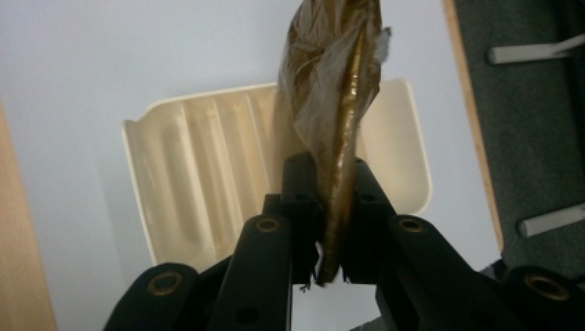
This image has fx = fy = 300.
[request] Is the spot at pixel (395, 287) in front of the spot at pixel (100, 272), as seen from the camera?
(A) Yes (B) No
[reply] A
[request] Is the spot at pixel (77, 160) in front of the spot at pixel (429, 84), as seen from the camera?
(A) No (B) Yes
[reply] B
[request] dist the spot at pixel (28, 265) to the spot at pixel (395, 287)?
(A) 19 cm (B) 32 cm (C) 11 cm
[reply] B
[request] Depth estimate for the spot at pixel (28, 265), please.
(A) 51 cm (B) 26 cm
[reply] B
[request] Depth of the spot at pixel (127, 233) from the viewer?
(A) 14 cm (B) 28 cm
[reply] B
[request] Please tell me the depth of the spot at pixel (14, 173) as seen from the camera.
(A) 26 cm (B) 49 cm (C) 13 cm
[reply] A
